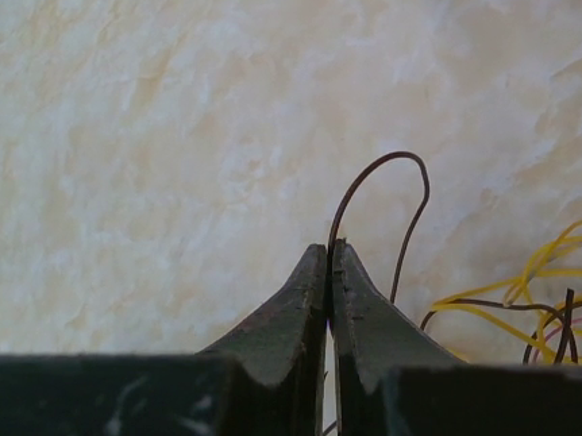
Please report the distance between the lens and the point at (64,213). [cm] Around 42.1 centimetres.
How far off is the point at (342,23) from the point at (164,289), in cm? 19.0 centimetres
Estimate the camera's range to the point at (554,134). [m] Maybe 0.204 metres.
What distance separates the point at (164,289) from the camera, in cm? It's about 33.4 centimetres away.
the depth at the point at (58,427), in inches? It's roughly 1.3 inches from the lens.
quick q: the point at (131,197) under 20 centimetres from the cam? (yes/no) No.
